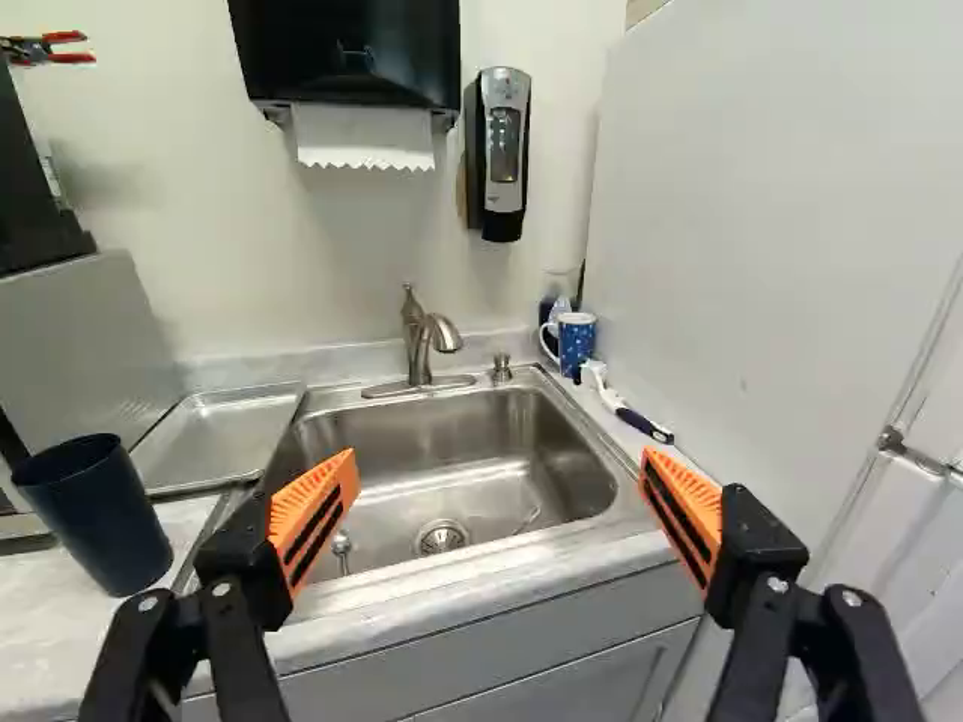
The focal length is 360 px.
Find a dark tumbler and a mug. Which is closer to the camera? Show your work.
Dark tumbler: pixel (82, 485), depth ≈ 32.8 cm
Mug: pixel (577, 324), depth ≈ 80.6 cm
Compare the depths: 32.8 < 80.6
Closer: dark tumbler
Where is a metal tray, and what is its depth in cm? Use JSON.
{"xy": [218, 436], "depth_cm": 66.1}
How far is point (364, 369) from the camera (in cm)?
86.1
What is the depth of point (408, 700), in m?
0.428
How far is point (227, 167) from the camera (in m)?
0.658
